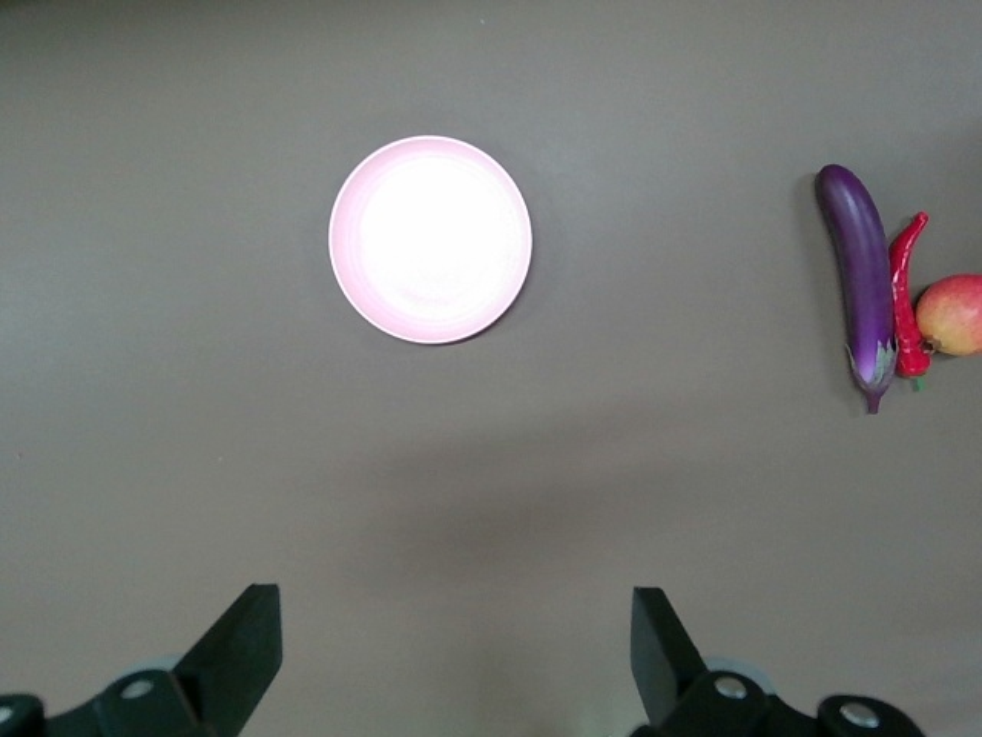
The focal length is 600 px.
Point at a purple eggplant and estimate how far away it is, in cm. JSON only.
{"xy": [847, 206], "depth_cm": 54.8}
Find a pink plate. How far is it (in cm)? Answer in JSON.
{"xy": [431, 229], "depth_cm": 59.0}
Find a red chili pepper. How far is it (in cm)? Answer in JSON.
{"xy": [912, 352], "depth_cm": 57.6}
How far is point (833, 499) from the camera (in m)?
0.627
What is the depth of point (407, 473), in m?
0.636
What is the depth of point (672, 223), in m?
0.592
